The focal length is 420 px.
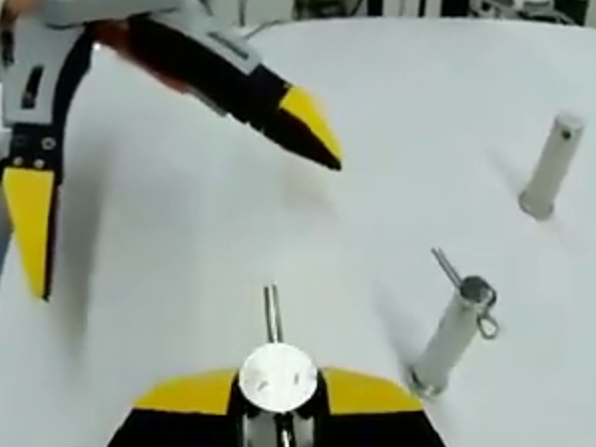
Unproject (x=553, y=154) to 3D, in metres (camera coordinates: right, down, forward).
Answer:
(0.145, -0.035, 0.207)

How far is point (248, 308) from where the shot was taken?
0.621ft

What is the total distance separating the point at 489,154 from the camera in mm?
280

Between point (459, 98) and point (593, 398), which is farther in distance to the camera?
point (459, 98)

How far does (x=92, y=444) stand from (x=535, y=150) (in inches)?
13.10

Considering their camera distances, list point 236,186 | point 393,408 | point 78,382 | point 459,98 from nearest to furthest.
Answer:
point 393,408, point 78,382, point 236,186, point 459,98

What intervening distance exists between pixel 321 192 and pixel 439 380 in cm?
13.2

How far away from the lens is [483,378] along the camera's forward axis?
163mm

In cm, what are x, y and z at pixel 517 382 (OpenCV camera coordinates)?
(9.7, 7.1, 15.9)

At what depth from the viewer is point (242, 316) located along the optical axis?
7.32 inches

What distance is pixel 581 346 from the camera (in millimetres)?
169

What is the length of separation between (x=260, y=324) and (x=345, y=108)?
19.9 centimetres

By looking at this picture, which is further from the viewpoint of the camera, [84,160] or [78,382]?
[84,160]

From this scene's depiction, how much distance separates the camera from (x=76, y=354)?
165mm

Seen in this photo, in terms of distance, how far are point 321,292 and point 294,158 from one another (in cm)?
10.6

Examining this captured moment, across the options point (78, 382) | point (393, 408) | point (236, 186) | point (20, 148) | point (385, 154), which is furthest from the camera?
point (385, 154)

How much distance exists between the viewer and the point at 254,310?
0.619 ft

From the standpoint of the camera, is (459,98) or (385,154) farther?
(459,98)

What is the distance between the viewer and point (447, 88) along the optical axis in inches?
13.82

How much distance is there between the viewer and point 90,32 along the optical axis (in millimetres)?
173

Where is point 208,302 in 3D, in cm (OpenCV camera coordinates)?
(-4.1, 3.7, 19.1)

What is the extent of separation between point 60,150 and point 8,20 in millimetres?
111

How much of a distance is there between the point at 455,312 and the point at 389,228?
106 millimetres
